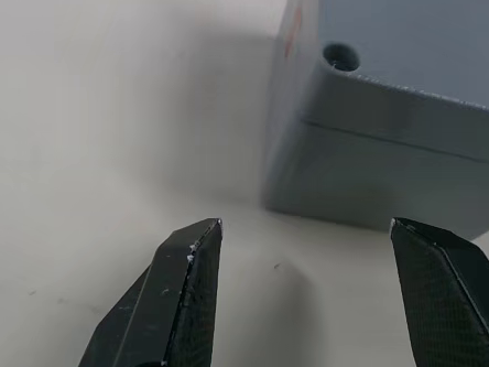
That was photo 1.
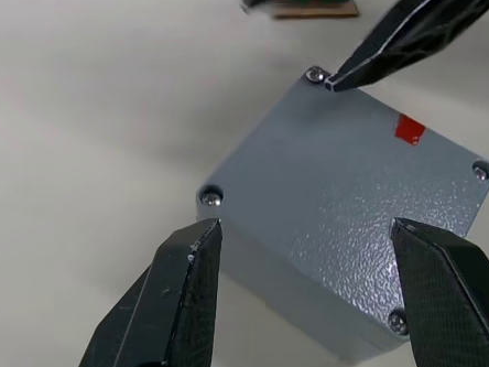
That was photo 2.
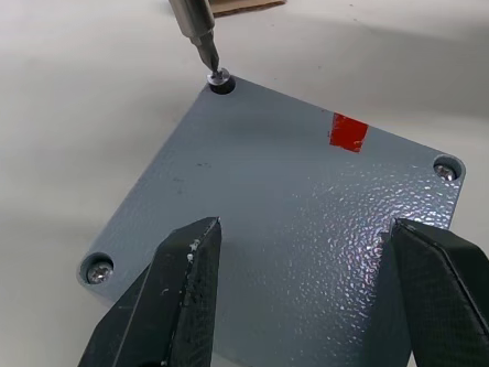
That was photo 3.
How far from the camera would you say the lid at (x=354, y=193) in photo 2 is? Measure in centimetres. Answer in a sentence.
The z-distance from the camera to the lid at (x=354, y=193) in photo 2 is 13.6 centimetres.
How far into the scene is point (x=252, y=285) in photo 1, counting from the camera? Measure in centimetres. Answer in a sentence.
The camera's distance to point (x=252, y=285) in photo 1 comes out to 11.5 centimetres.
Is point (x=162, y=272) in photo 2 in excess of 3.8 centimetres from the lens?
yes
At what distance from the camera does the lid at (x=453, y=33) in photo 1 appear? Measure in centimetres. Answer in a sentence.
The camera's distance to the lid at (x=453, y=33) in photo 1 comes out to 9.3 centimetres.
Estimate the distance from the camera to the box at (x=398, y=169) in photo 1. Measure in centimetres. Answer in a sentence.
Seen from the camera, the box at (x=398, y=169) in photo 1 lies at a depth of 10.3 centimetres.
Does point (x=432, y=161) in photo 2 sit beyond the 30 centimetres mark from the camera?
no
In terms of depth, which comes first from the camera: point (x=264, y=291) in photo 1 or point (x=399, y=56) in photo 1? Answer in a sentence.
When point (x=264, y=291) in photo 1 and point (x=399, y=56) in photo 1 are compared by distance to the camera, the closer is point (x=399, y=56) in photo 1.
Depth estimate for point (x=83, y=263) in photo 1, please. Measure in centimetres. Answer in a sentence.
Point (x=83, y=263) in photo 1 appears at a camera distance of 11.4 centimetres.
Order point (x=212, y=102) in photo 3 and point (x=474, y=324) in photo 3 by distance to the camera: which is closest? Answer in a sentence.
Looking at point (x=212, y=102) in photo 3 and point (x=474, y=324) in photo 3, the camera sits closer to point (x=474, y=324) in photo 3.
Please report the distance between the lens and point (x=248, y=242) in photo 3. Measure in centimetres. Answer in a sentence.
Seen from the camera, point (x=248, y=242) in photo 3 lies at a depth of 10.1 centimetres.
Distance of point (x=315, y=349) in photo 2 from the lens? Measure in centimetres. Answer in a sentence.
The distance between the lens and point (x=315, y=349) in photo 2 is 16.2 centimetres.
